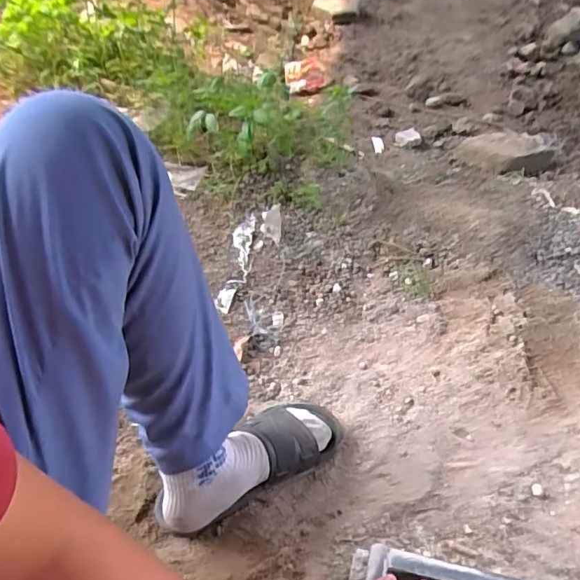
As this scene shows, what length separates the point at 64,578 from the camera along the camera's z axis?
329 millimetres

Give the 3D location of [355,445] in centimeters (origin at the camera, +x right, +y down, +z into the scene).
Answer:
(10.3, 24.4, 74.7)

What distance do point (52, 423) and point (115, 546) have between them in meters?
0.113

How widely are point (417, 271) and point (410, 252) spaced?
0.046 m

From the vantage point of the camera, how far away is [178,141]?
1.134 meters

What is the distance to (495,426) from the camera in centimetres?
74.8

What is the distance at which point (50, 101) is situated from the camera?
0.413 metres

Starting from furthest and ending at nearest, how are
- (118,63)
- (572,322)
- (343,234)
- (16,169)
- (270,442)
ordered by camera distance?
1. (118,63)
2. (343,234)
3. (572,322)
4. (270,442)
5. (16,169)

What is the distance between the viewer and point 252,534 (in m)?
0.662

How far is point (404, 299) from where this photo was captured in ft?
3.045

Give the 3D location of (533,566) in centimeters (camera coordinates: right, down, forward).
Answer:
(32.2, 36.6, 61.0)

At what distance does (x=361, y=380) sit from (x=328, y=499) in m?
0.210

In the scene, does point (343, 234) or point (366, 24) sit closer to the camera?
point (343, 234)

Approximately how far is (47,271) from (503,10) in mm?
2746

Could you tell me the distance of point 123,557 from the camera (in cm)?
35.8

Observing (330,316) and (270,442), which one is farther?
(330,316)

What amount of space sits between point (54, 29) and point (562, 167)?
56.02 inches

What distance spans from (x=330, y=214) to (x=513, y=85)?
1318mm

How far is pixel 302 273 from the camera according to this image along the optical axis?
97.7 centimetres

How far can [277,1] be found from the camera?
7.596ft

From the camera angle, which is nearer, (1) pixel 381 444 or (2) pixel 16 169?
(2) pixel 16 169

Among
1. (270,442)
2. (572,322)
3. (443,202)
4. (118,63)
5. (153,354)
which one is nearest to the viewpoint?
(153,354)

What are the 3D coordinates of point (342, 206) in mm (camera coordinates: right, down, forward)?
(113, -168, 1053)
